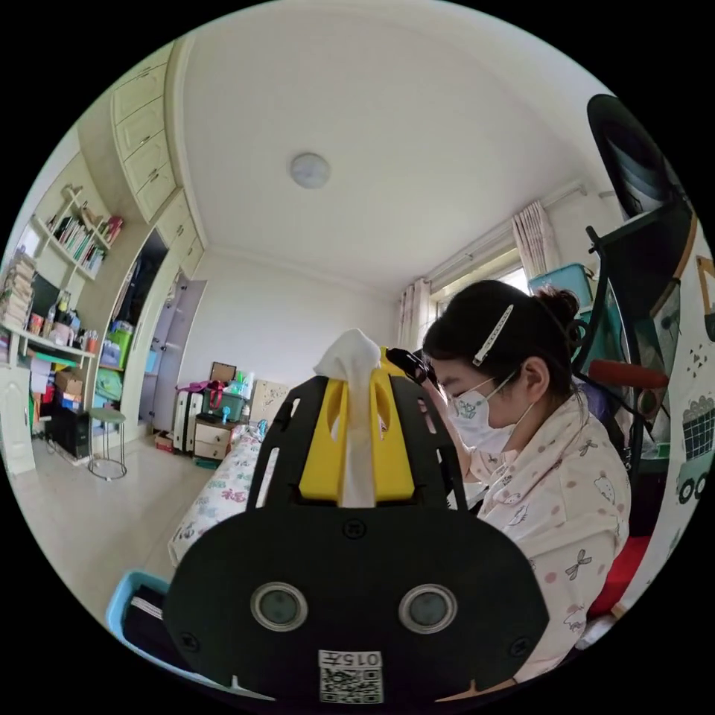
> What is the depth value of the spot at pixel x=283, y=324? Report lengths in centimetres. A rough figure will do. Don't use digits.
three hundred fifty-two centimetres
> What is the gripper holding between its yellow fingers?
It is holding a piece of white fabric.
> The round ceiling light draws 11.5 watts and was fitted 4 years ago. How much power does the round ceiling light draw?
The round ceiling light draws 11.5 watts.
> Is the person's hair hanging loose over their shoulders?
No, it's tied up.
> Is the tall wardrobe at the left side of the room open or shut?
Its tall door is open.
